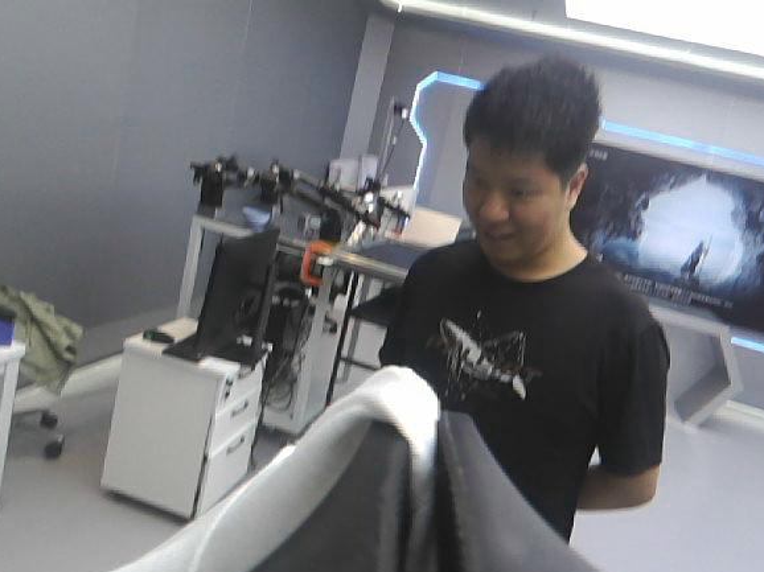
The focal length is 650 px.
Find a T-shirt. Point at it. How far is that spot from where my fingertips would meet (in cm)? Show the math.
Where the fingertips would meet: pixel (421, 458), depth: about 12.2 cm
T-shirt: pixel (555, 363), depth: about 101.1 cm
Ahead = object depth - fingertip depth = 101.1 - 12.2 = 88.9 cm
Right of the fingertips: about 21.7 cm
Down from the fingertips: about 8.8 cm
Straight-line distance = sqrt(ahead^2 + right^2 + down^2) = sqrt(88.9^2 + 21.7^2 + 8.8^2) = 91.9 cm
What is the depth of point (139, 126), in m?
3.644
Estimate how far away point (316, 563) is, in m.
0.072
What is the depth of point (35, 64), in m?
2.925
